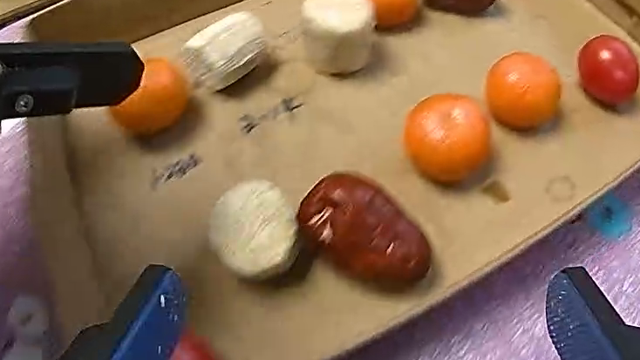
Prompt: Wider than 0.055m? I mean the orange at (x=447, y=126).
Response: no

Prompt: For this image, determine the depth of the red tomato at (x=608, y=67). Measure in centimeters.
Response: 22.6

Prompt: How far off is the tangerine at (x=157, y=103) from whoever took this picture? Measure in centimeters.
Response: 20.7

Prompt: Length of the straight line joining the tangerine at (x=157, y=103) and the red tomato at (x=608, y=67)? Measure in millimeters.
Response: 197

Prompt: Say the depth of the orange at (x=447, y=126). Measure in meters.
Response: 0.197

